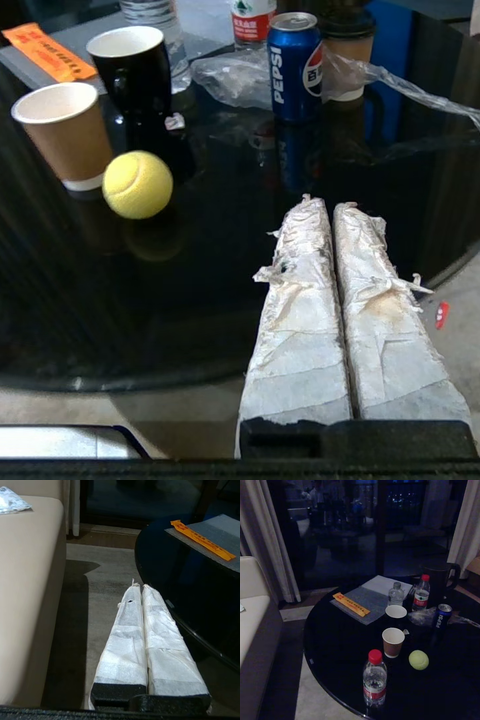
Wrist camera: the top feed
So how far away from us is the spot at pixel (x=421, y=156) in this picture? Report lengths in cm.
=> 48.2 centimeters
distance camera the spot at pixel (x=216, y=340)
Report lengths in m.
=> 0.344 meters
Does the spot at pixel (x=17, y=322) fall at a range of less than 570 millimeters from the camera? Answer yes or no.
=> yes
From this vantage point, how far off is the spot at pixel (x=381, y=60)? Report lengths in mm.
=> 652 millimeters
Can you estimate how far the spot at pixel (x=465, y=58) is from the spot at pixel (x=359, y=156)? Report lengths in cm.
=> 31.6 centimeters
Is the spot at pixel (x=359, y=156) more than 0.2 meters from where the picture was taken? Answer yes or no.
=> yes
